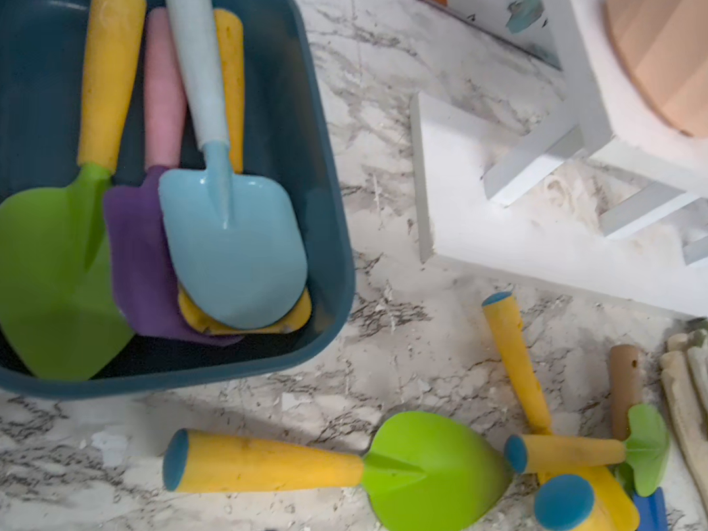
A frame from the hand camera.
From the lens, the surface at <529, 234> is about 0.388 metres away.
The z-distance from the camera to the surface at <626, 18> is 0.237 metres.
Measured from the camera, the surface at <526, 16> is 0.548 metres away.
